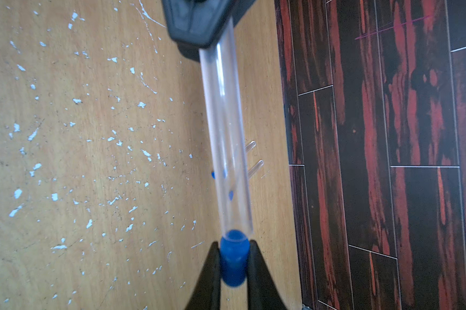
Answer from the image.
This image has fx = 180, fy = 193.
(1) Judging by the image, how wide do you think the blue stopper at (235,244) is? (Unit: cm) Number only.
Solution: 1.2
